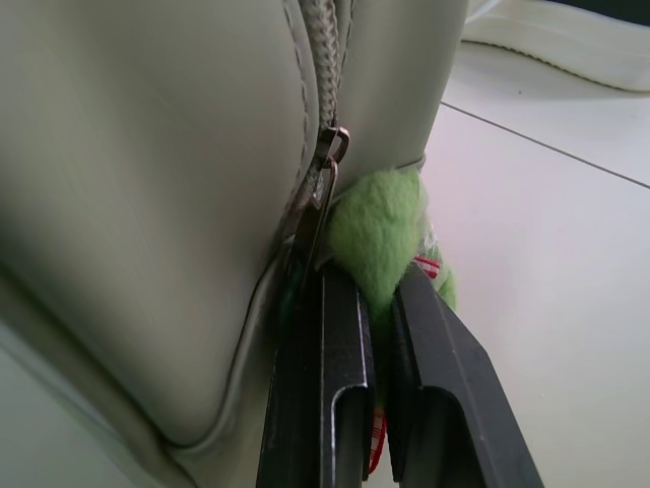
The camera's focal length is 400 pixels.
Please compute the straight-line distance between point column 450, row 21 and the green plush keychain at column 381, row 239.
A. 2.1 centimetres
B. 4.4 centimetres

B

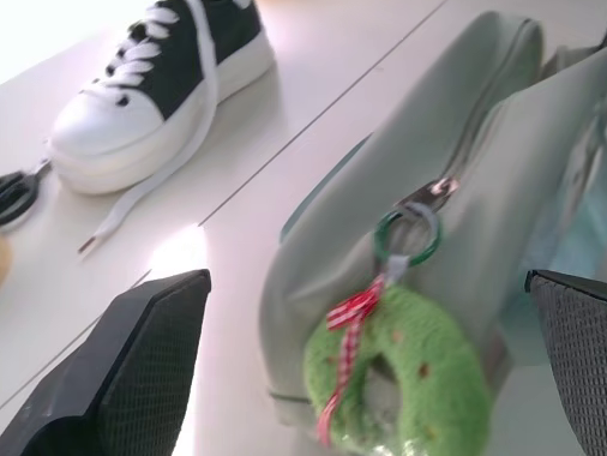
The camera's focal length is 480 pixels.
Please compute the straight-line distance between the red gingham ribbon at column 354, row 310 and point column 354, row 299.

0.6 centimetres

